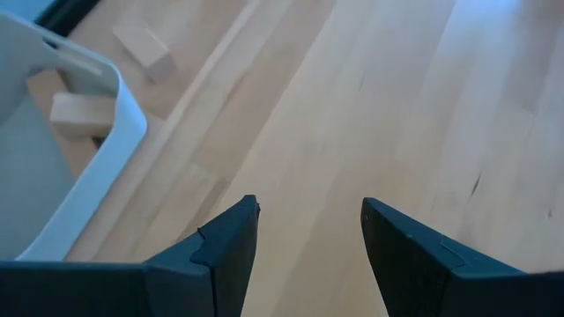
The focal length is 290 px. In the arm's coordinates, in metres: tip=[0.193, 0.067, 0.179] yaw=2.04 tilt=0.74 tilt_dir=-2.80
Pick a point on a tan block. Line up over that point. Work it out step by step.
Tan block: pixel (82, 109)
Going straight down, the gripper lands at: (273, 250)
Gap right in the image ≈ -0.176 m
Gap up in the image ≈ 0.113 m
Image right, in the arm's axes = (cos(yaw), sin(yaw)) = (cos(2.04), sin(2.04)) = (-0.452, 0.892)
Image up, in the arm's axes = (-sin(yaw), cos(yaw)) = (-0.892, -0.452)
Move = gap right × image right + gap up × image up = -0.176 × (-0.452, 0.892) + 0.113 × (-0.892, -0.452) = (-0.021, -0.208) m
Target = tip + move = (0.193, 0.067) + (-0.021, -0.208) = (0.172, -0.141) m
Distance to move = √((-0.021)² + (-0.208)²) = 0.209 m
Already lined up (within 0.02 m)? 0.209 ≥ 0.02, so no
